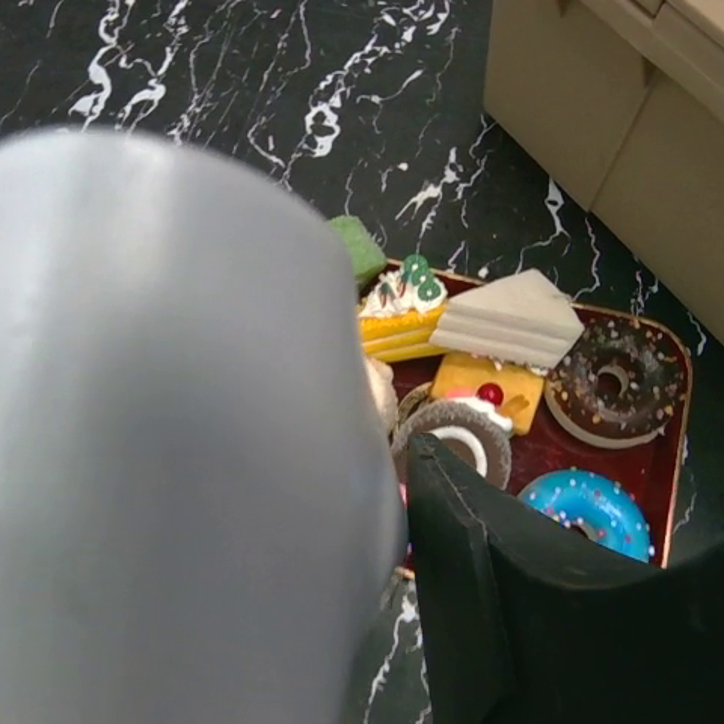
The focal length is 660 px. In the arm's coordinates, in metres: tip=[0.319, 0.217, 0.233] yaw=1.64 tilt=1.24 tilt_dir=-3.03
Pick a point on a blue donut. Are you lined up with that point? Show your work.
Blue donut: at (581, 498)
Where the gripper would land if it went straight down: (358, 545)
Offset right in the image: about 0.112 m
Offset up in the image: about 0.017 m
Image right, in the arm's axes = (cos(yaw), sin(yaw)) = (cos(1.64), sin(1.64)) = (-0.069, 0.998)
Image up, in the arm's axes = (-sin(yaw), cos(yaw)) = (-0.998, -0.069)
Move = offset right * image right + offset up * image up = 0.112 * (-0.069, 0.998) + 0.017 * (-0.998, -0.069) = (-0.025, 0.111) m
Goal = tip + move = (0.319, 0.217) + (-0.025, 0.111) = (0.294, 0.328) m
Distance to move = sqrt((-0.025)^2 + 0.111^2) = 0.114 m
Lined up (within 0.02 m)? 0.114 >= 0.02, so no
